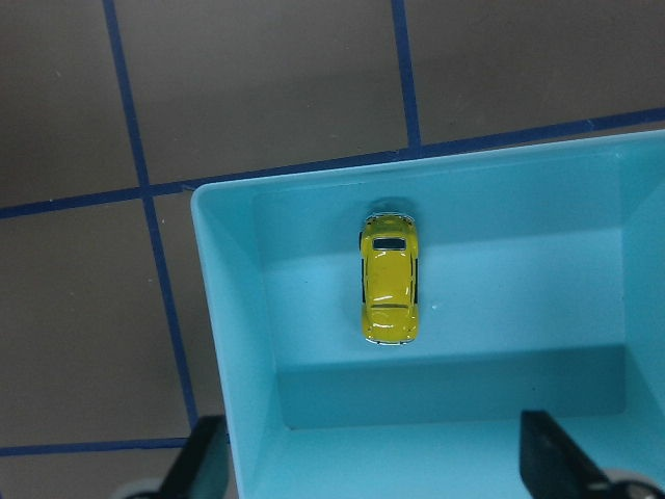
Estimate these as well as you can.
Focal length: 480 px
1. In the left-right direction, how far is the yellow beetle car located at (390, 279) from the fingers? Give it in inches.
Right 1.2 in.
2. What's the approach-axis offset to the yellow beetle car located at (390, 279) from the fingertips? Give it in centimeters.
22.0 cm.
